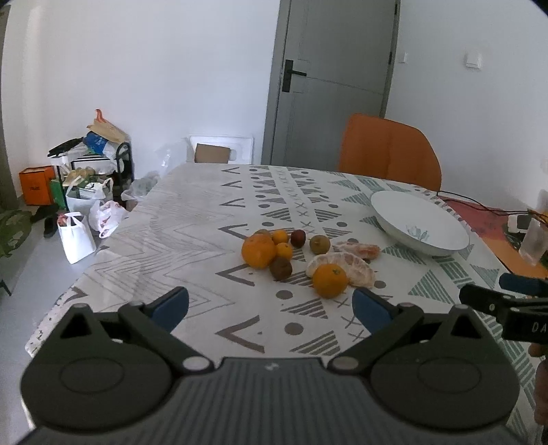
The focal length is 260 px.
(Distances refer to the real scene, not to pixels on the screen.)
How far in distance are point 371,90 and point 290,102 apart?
625mm

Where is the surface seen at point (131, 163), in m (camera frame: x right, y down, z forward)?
(-1.078, -0.507, 1.693)

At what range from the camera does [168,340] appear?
6.8 centimetres

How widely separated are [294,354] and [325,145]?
5.816ft

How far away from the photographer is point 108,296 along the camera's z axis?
22.8cm

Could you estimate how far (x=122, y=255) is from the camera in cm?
28.6

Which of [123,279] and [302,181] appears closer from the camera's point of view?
[123,279]

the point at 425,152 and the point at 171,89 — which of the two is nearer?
the point at 425,152

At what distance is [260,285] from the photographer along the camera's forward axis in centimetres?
28.0

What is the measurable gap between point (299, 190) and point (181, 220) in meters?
0.245

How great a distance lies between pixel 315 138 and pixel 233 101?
2.106 ft

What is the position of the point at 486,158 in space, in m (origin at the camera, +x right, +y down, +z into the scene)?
(0.962, -0.320, 0.811)

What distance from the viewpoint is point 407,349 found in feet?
0.198

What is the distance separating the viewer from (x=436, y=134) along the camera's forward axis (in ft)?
3.769

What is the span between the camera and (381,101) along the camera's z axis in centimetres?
161.7

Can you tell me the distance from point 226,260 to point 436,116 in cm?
145.4

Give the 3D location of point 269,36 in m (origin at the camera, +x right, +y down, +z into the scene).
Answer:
(-0.022, -1.283, 1.338)

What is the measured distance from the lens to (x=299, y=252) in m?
0.343

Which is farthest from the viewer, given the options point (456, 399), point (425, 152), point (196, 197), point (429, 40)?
point (429, 40)

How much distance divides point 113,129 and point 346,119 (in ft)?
5.585

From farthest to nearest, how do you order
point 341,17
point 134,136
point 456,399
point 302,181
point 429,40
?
point 134,136, point 341,17, point 429,40, point 302,181, point 456,399

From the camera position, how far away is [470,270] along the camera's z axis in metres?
0.342

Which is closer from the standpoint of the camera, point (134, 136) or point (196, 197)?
point (196, 197)
